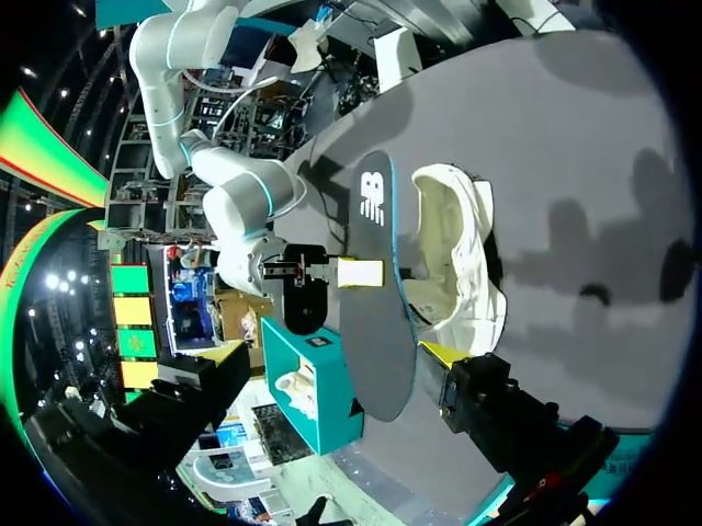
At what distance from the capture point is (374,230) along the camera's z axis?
20.7 cm

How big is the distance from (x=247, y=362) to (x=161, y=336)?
7.044 m

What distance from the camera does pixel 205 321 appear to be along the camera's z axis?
5.333 metres

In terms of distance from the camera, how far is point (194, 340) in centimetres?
512.3

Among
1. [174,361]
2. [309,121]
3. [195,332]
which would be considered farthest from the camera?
[195,332]

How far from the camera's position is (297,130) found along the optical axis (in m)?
2.447

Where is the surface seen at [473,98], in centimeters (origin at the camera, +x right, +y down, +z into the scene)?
(22.2, -27.9, 27.4)

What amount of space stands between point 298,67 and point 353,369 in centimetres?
239.2

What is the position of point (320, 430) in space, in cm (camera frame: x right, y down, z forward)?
(-5.1, 38.8, 43.3)

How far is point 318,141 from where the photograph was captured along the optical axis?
2.225ft

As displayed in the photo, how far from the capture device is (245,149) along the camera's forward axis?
207.1cm

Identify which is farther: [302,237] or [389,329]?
[302,237]

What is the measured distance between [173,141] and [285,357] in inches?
30.68

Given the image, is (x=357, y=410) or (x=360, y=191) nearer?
(x=360, y=191)

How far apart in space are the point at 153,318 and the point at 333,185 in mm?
6676

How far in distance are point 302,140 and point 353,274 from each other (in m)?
2.585

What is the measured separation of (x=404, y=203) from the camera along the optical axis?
1.388 ft

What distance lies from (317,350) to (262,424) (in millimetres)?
2228

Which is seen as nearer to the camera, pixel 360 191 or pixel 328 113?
pixel 360 191

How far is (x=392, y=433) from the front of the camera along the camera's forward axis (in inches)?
16.88

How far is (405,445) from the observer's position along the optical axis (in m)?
0.391

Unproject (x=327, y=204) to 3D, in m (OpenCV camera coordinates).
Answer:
(-0.043, -0.162, 0.638)

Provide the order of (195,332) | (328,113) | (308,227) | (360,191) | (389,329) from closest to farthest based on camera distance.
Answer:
(389,329) < (360,191) < (308,227) < (328,113) < (195,332)
